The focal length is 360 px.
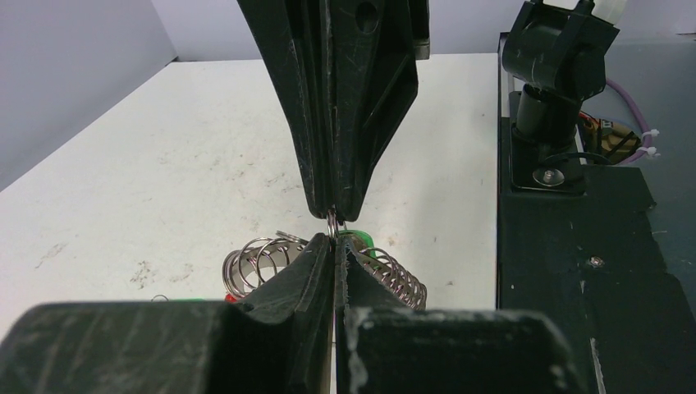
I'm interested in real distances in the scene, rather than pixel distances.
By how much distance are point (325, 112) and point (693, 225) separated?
371 millimetres

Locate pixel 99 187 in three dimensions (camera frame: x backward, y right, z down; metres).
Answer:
(-0.503, -0.352, -0.020)

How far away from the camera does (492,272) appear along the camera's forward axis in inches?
12.39

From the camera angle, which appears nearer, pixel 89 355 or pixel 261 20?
pixel 89 355

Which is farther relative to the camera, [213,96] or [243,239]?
[213,96]

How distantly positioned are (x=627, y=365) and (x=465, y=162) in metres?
0.244

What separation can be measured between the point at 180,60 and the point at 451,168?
77.4 centimetres

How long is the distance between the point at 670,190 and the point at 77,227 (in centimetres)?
67.0

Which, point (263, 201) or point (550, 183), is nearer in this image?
point (550, 183)

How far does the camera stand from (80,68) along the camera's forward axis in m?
0.659

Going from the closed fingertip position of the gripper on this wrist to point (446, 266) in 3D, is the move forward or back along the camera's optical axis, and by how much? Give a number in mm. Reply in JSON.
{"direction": "forward", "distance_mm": 177}

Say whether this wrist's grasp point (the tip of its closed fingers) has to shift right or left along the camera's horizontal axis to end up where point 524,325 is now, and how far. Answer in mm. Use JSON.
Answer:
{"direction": "right", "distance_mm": 21}

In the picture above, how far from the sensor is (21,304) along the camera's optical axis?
37.1 centimetres

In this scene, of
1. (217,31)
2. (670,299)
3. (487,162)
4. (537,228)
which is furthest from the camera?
(217,31)

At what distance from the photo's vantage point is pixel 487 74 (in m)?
0.562

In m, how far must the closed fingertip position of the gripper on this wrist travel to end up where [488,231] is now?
0.245

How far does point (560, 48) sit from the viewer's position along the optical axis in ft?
1.021

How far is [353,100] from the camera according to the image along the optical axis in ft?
0.425

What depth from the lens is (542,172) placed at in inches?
14.92

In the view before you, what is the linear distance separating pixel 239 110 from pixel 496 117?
0.405 m

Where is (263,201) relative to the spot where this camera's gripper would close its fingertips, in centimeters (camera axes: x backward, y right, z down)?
(-27.7, -9.3, -1.7)

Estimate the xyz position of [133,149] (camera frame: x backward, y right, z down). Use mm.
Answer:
(-562, -339, -82)

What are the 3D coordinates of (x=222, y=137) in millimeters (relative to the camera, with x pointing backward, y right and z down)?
(-545, -189, -98)

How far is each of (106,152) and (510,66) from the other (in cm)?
59.7

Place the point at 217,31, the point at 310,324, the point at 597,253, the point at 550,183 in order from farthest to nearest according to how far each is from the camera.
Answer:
the point at 217,31 → the point at 550,183 → the point at 597,253 → the point at 310,324

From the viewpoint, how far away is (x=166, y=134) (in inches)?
22.86

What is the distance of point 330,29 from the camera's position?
0.397 feet
